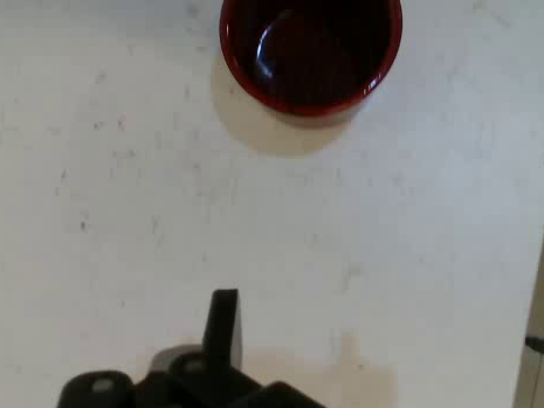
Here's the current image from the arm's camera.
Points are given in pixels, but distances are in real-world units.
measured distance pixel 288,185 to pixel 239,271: 2.6 inches.
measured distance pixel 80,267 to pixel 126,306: 1.7 inches.
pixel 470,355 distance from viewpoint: 18.3 inches.
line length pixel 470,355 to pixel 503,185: 4.4 inches.
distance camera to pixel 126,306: 19.0 inches.
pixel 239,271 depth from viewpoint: 18.7 inches.
